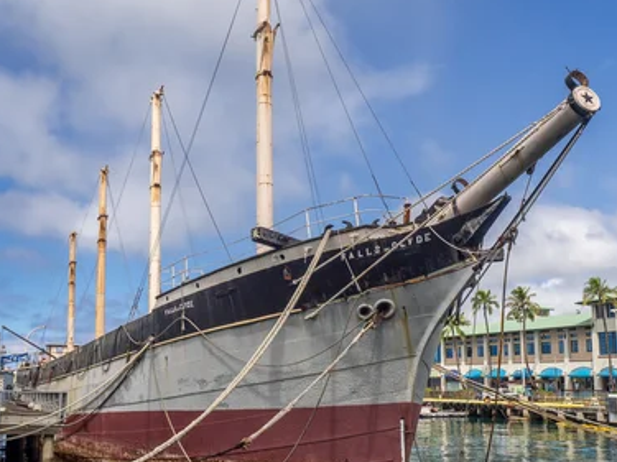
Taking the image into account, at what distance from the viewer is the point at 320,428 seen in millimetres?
14335

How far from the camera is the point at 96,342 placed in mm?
25152

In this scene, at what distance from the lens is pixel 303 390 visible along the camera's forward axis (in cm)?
1455

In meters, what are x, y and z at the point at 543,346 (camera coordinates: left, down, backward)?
(-23.87, 11.75, -74.48)

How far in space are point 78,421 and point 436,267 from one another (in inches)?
646

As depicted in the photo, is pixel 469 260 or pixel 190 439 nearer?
pixel 469 260

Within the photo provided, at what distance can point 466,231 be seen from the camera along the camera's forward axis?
537 inches

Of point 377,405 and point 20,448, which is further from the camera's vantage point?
point 20,448

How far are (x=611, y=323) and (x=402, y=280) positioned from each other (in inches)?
2362

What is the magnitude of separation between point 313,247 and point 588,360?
201 feet

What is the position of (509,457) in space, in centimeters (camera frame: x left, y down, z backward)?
(-819, 929, -2971)

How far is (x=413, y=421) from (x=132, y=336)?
34.2 feet

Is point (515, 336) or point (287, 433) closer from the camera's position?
point (287, 433)

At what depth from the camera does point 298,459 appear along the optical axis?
1460cm

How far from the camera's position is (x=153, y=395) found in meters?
18.8

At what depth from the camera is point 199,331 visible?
1681cm

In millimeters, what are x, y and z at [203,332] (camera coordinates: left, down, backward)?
(2459, 2382, -16704)

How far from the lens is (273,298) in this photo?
15.0 metres

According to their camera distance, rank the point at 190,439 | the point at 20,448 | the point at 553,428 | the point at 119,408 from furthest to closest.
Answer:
the point at 553,428, the point at 20,448, the point at 119,408, the point at 190,439

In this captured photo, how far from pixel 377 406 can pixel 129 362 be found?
918cm

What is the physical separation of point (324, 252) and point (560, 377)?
211ft

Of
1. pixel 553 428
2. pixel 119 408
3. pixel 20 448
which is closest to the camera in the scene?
pixel 119 408

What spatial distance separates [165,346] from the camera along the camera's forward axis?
18.5 m
